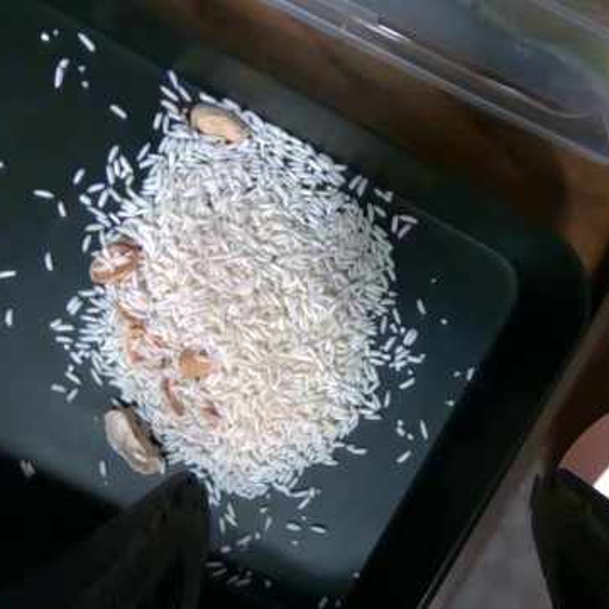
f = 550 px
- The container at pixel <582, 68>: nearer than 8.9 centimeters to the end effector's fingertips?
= no
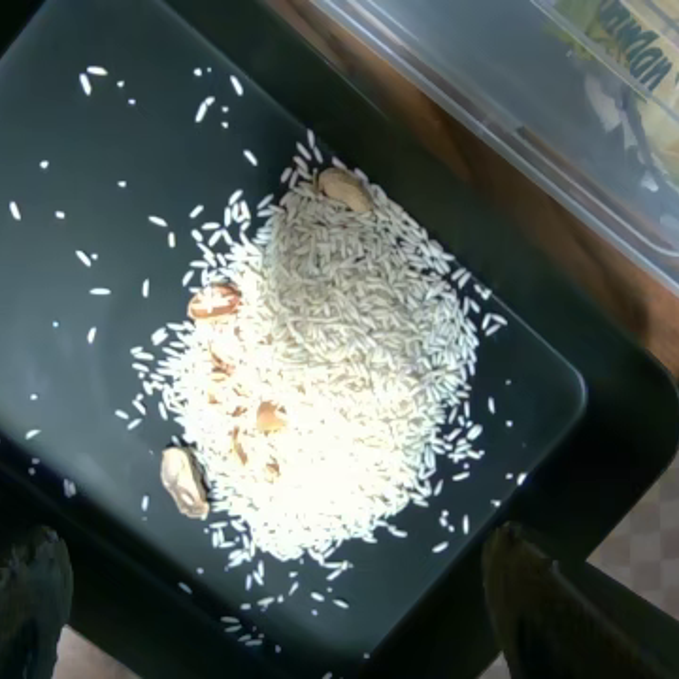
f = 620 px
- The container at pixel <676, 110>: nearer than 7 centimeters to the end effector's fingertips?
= no
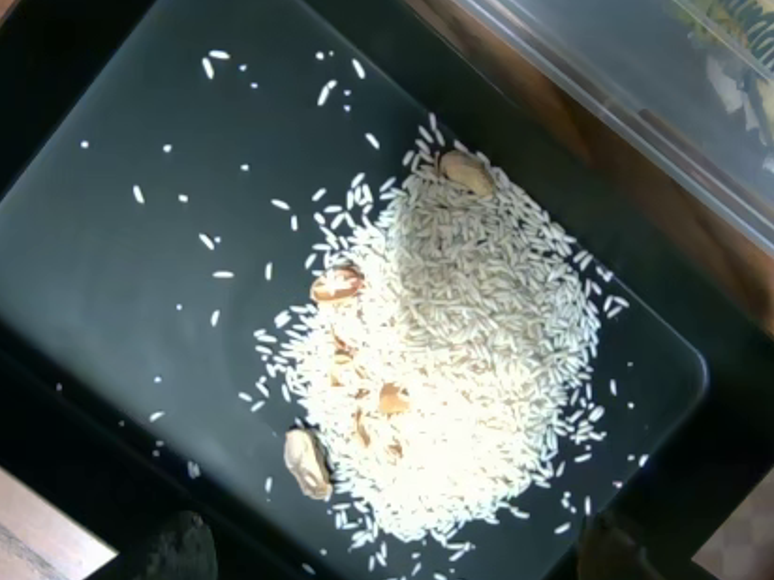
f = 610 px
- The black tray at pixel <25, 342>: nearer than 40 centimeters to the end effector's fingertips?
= yes
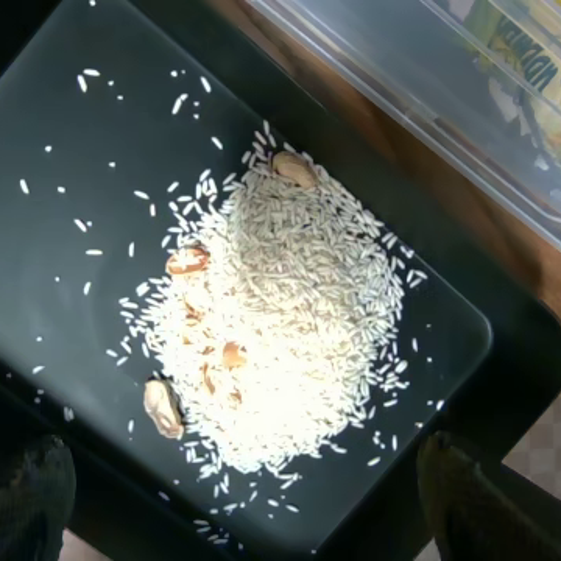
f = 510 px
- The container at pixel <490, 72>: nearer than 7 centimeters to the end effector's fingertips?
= no
